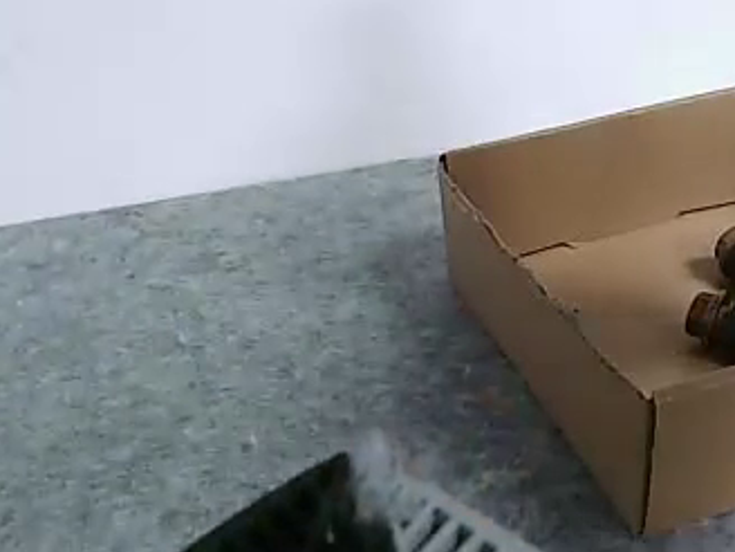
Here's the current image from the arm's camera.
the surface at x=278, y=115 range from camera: 47 centimeters
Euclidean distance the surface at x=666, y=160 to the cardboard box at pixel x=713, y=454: 17 centimeters
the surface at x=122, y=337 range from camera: 38 centimeters
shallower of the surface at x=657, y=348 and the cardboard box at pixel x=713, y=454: The cardboard box at pixel x=713, y=454
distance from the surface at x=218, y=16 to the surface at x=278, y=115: 5 centimeters
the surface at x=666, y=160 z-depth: 39 centimeters
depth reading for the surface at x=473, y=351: 35 centimeters
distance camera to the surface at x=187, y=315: 39 centimeters
